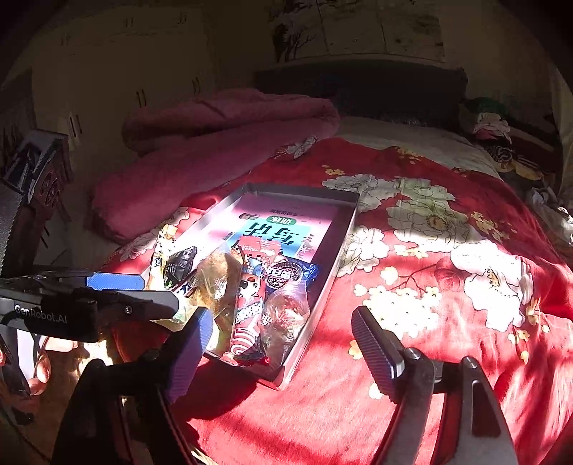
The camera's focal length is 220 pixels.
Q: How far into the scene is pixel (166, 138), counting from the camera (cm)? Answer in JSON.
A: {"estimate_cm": 71.3}
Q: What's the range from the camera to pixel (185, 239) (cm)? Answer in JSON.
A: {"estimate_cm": 32.0}
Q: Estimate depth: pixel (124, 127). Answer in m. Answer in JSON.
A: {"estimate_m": 0.639}
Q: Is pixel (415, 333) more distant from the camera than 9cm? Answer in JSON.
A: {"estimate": true}
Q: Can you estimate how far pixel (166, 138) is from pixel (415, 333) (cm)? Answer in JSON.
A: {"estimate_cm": 96.6}
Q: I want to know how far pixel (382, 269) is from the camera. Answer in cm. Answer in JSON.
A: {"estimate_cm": 23.8}
